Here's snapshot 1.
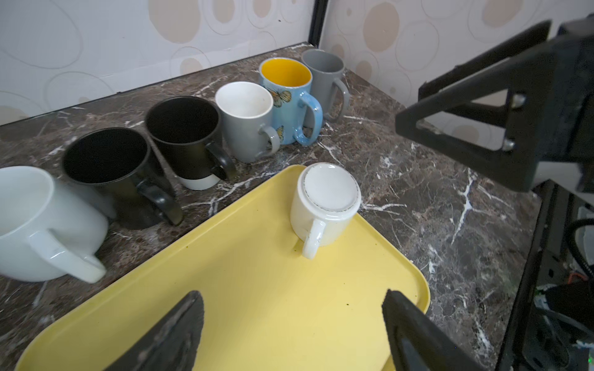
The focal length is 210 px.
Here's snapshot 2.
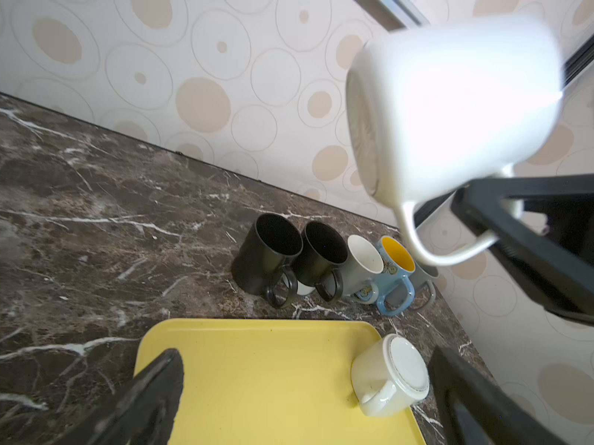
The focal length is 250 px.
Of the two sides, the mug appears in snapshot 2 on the right.
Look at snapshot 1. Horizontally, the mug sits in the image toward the left.
